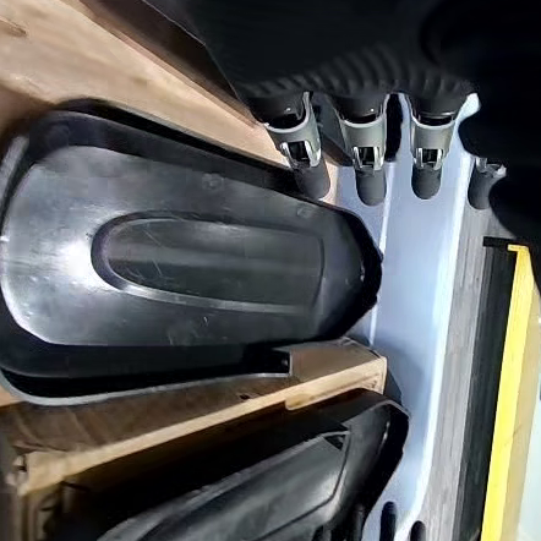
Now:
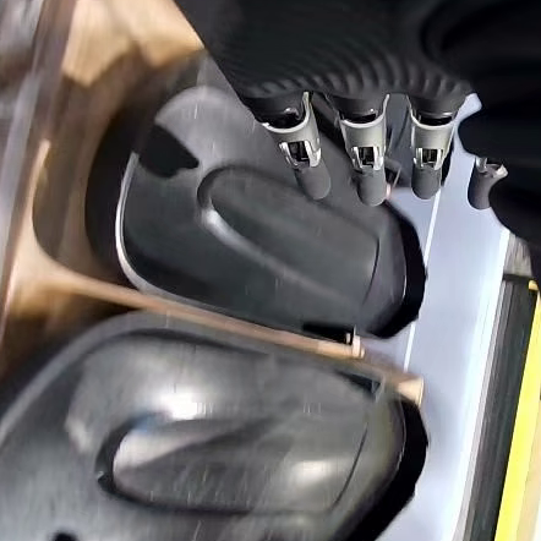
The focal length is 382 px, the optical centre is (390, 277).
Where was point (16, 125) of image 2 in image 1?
out of view
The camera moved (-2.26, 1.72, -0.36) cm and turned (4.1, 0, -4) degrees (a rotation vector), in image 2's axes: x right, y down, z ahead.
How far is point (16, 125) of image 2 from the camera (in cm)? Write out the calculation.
Match in image 1: out of view, so can't triangulate
Depth ≈ 20.6 cm
